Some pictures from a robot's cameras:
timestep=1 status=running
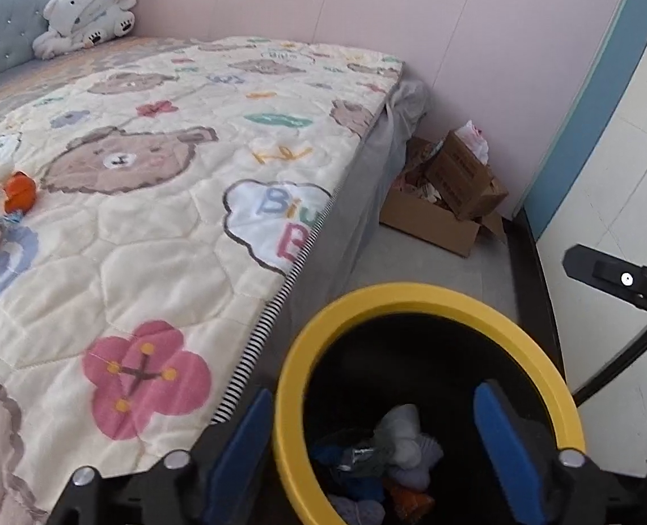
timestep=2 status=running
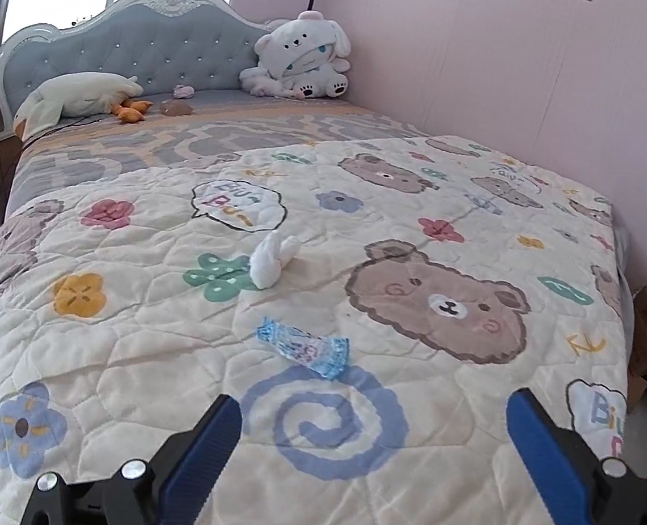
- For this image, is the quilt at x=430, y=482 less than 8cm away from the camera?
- no
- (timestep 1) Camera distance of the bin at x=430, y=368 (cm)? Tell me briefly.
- About 36.1cm from the camera.
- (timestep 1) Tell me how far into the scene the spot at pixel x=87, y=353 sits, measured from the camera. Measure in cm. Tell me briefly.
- Looks like 18.3cm.
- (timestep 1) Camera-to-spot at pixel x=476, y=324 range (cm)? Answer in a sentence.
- That's 32.2cm.
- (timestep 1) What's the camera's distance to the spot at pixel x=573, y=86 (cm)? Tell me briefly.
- 110.8cm, roughly.
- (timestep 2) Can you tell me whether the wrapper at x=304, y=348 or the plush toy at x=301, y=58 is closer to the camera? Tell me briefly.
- The wrapper, by the look of it.
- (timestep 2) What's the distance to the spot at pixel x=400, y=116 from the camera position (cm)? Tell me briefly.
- 188.3cm from the camera.
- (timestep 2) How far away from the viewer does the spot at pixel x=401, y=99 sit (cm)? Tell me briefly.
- Approximately 183.9cm.
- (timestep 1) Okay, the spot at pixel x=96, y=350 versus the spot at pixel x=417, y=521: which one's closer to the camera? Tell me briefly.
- Closer: the spot at pixel x=96, y=350
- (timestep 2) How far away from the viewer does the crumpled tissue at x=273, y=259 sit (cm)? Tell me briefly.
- 34.8cm from the camera.
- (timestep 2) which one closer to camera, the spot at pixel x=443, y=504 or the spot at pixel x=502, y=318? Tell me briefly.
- The spot at pixel x=443, y=504, it seems.
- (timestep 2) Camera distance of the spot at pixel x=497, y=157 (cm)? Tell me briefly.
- About 138.4cm.
